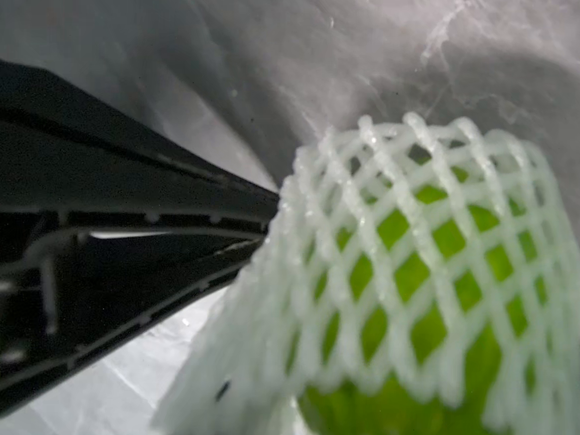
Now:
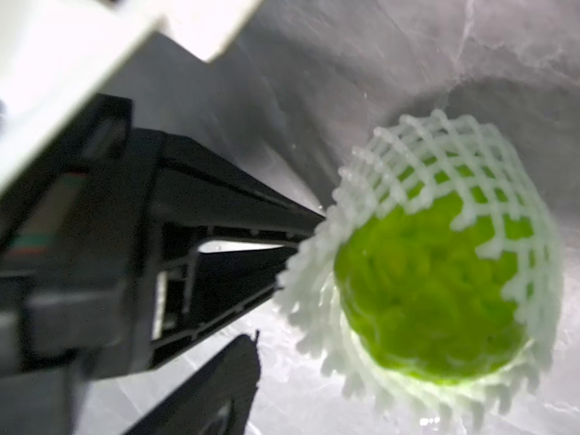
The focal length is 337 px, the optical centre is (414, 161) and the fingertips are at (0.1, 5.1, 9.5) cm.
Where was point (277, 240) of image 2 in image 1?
[194, 226]
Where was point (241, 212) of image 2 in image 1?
[124, 188]
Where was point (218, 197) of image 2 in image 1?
[78, 164]
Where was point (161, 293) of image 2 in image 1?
out of view
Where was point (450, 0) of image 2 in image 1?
out of view
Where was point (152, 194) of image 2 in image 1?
out of view
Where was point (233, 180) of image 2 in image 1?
[119, 138]
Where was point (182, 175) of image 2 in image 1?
[10, 127]
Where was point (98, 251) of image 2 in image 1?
out of view
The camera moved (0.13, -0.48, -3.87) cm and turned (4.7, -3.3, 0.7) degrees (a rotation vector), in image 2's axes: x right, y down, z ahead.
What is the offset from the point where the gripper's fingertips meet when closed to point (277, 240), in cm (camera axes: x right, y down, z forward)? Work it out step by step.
Match in image 1: (194, 226)
Lens distortion: small
Corrected for the turn = (194, 226) rotated by (-4.7, 3.3, -0.7) degrees = (218, 255)
Disparity in x = 218 - 277 = -59 px
Pixels from centre = 218 - 414 = -196 px
Depth = (focal length · move right - pixels from centre · move ahead) / disparity = (337 · 0.13 - (-196) · (-3.87)) / (-59) = (43.81 - 758.52) / (-59) = -714.71 / (-59) = 12.1 cm
Right of the camera ≈ -4.9 cm
Down from the camera ≈ 2.6 cm
From the fingertips = (right, down, depth) - fingertips = (-4.9, 2.6, 12.1) - (0.1, 5.1, 9.5) = (-5.0, -2.5, 2.6) cm
Between the fingers? no
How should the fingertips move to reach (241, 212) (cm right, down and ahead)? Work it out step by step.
Match in image 1: (124, 188)
Lens distortion: small
Corrected for the turn = (124, 188) rotated by (-4.7, 3.3, -0.7) degrees = (154, 217)
Disparity in x = 154 - 241 = -87 px
Pixels from centre = 154 - 414 = -260 px
Depth = (focal length · move right - pixels from centre · move ahead) / disparity = (337 · 0.13 - (-260) · (-3.87)) / (-87) = (43.81 - 1006.2) / (-87) = -962.39 / (-87) = 11.1 cm
Right of the camera = (x - centre x) · depth / focal length = (241 - 414) · 11.1 / 337 = -5.7 cm
Down from the camera = (y - centre y) · depth / focal length = (212 - 161) · 11.1 / 337 = 1.7 cm
From the fingertips = (right, down, depth) - fingertips = (-5.7, 1.7, 11.1) - (0.1, 5.1, 9.5) = (-5.8, -3.4, 1.6) cm
Between the fingers? no
